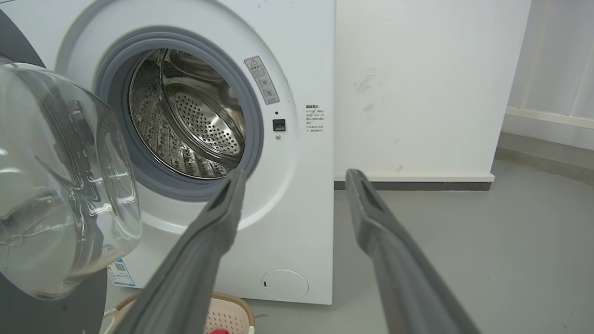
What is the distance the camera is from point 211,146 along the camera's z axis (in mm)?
928

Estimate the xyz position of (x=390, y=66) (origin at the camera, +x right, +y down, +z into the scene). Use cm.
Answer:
(33.7, -36.8, 93.1)

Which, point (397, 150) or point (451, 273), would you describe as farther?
point (397, 150)

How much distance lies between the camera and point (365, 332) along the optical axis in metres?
0.600

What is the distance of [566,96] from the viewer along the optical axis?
4.008 feet

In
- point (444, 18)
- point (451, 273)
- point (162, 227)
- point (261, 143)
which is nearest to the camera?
point (261, 143)

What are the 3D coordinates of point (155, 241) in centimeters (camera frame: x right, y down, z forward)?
(-33.8, 17.8, 59.8)

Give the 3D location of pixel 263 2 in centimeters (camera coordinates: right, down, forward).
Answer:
(-5.0, -24.0, 36.5)

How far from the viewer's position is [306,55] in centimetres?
38.9

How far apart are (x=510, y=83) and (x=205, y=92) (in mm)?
1082

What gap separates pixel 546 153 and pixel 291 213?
1544 millimetres

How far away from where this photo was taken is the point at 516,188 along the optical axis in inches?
43.96

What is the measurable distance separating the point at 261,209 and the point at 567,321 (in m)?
0.775

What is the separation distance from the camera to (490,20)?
84.9cm

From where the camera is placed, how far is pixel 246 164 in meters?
0.499

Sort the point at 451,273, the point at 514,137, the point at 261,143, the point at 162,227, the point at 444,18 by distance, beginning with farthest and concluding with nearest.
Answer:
the point at 514,137 → the point at 444,18 → the point at 451,273 → the point at 162,227 → the point at 261,143

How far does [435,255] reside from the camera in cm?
79.7

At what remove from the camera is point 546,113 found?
128.9 cm

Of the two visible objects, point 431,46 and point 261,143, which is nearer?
point 261,143

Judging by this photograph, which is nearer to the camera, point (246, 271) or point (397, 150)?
point (246, 271)

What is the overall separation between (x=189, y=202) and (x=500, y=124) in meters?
1.137

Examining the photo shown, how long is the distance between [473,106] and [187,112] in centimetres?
105.5

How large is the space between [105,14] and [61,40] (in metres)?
0.098
